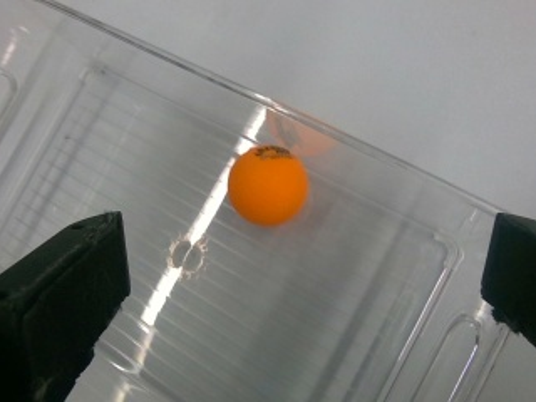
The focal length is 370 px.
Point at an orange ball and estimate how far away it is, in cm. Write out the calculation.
Position in the image: (267, 176)
Endpoints: (228, 185), (307, 185)
Span in pixels = 307 - 228 = 79 px
Physical span ≈ 3.8 cm
Distance from the camera = focal length · physical span / span in pixels = 370 · 3.8 / 79 = 17.8 cm
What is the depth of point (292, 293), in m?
0.200
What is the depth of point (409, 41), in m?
0.207
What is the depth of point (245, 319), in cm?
20.3
